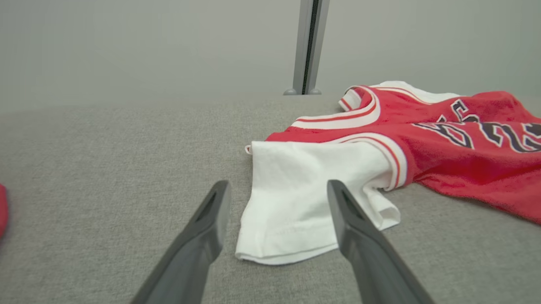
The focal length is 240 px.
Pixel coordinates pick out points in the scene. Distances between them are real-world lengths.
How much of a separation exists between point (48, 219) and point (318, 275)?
7.34 inches

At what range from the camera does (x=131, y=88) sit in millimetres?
632

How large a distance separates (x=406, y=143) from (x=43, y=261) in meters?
0.25

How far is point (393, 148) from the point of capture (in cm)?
17.1

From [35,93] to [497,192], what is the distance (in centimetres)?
88.1

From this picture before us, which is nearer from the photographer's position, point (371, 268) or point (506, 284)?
point (371, 268)

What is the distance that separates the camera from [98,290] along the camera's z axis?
5.10 inches

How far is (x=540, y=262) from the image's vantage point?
14.3 centimetres

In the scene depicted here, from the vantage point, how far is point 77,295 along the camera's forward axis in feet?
0.42

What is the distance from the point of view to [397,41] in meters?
0.64

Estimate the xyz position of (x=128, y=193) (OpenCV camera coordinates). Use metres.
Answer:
(-0.107, 0.032, 0.187)

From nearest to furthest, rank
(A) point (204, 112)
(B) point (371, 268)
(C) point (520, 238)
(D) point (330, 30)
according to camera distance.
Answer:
(B) point (371, 268)
(C) point (520, 238)
(A) point (204, 112)
(D) point (330, 30)

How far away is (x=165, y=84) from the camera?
637mm

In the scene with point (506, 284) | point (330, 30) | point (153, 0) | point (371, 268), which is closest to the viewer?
point (371, 268)

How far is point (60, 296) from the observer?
0.414 feet

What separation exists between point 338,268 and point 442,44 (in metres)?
0.78

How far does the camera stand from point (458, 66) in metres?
0.70

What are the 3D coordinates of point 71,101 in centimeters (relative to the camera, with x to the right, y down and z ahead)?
(-49.5, -12.6, 62.8)

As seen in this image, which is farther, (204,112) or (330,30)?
(330,30)

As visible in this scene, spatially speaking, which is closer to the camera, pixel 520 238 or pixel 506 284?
pixel 506 284

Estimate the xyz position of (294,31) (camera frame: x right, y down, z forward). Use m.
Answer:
(0.061, -0.295, 0.607)

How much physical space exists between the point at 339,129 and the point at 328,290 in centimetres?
14.9

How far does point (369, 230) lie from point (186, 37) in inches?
24.66
